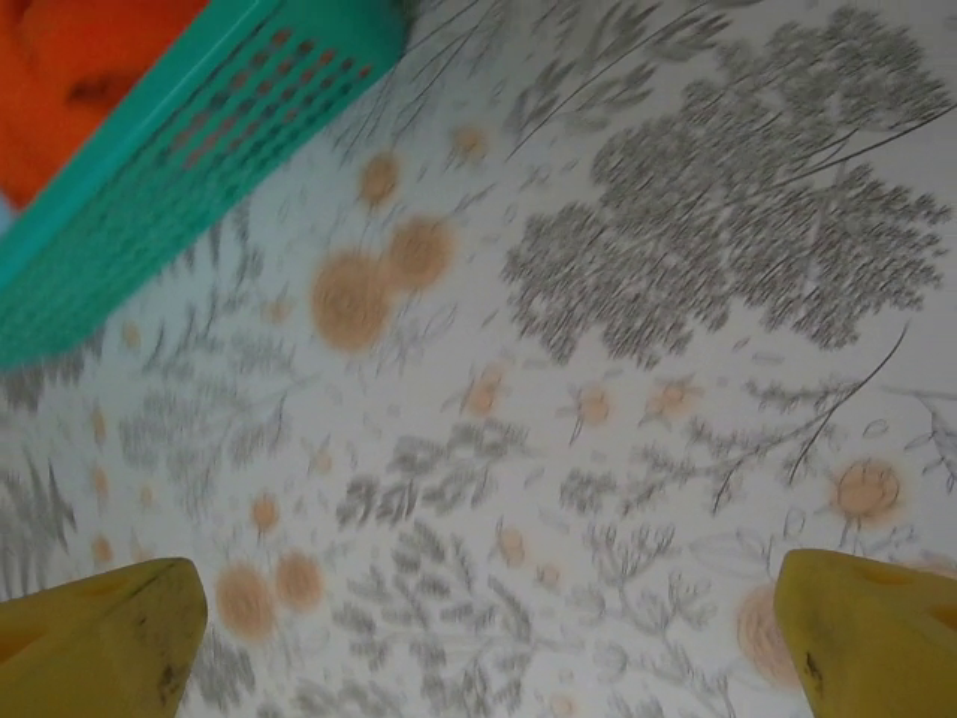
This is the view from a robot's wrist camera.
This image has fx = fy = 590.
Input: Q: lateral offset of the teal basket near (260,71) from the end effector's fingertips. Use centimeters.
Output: 7.4 cm to the left
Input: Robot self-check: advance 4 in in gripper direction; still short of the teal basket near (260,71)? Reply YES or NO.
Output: YES
